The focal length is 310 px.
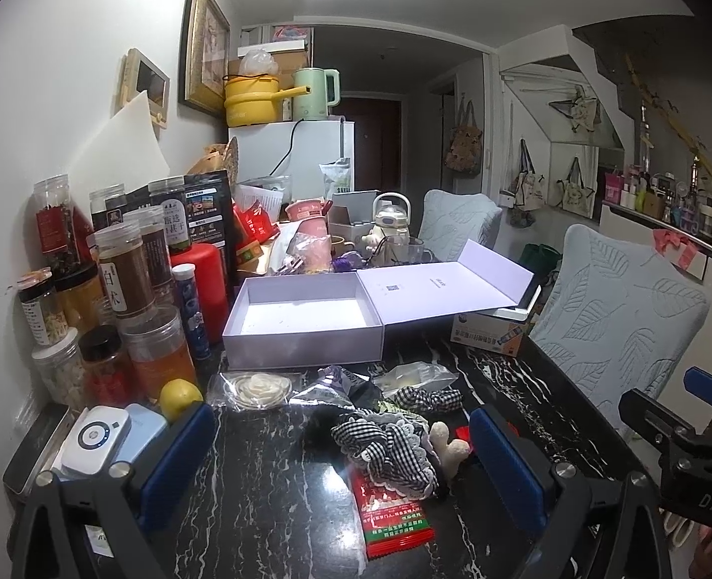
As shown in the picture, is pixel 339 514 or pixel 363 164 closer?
pixel 339 514

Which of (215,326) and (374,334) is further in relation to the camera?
(215,326)

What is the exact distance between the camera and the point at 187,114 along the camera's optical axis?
0.792 metres

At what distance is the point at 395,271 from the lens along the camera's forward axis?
59.2 centimetres

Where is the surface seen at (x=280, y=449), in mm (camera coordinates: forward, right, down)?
(286, -78, 167)

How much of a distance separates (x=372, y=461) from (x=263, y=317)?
0.375 metres

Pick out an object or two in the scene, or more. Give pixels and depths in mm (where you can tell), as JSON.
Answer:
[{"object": "red snack packet", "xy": [394, 515], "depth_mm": 209}, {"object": "lemon", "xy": [181, 397], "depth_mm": 282}, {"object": "open lilac box", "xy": [306, 316], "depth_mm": 549}, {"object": "small beige plush toy", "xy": [447, 445]}, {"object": "black-and-white checked scrunchie", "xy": [386, 450], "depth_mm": 240}]

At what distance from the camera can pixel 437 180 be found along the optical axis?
329.8 centimetres

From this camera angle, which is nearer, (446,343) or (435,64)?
(446,343)

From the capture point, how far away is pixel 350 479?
0.255 m

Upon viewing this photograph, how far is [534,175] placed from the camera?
1.961 m

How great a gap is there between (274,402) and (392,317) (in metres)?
0.198

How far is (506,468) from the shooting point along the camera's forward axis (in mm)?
77

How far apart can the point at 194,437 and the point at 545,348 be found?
30.96 inches

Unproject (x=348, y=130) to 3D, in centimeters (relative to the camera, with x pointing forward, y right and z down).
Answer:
(114.7, -2.2, -65.0)

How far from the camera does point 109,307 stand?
32.8 centimetres

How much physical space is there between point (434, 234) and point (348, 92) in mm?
3432

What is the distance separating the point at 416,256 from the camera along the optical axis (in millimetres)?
641
